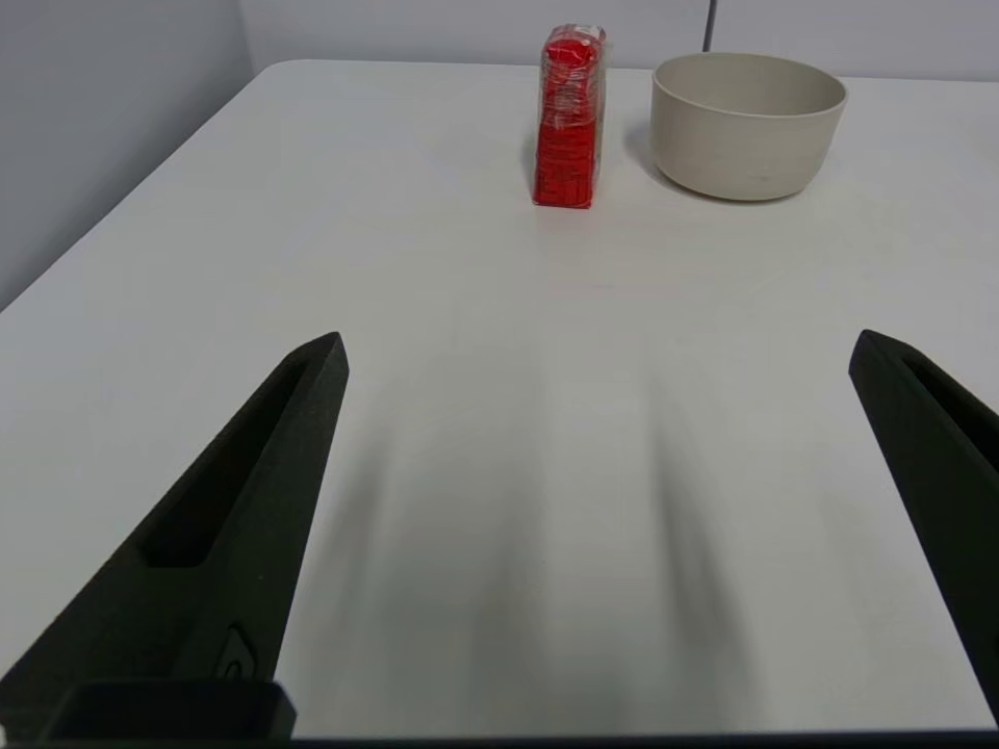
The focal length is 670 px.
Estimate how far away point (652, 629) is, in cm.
19.4
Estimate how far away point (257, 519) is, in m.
0.083
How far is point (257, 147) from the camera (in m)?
0.440
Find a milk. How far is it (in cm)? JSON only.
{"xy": [568, 117], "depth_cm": 35.1}
